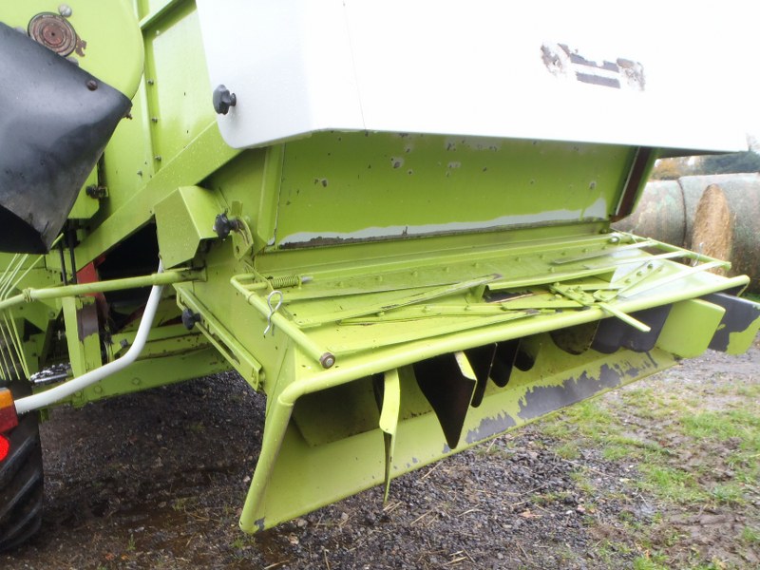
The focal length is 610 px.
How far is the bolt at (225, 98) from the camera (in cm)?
120.0
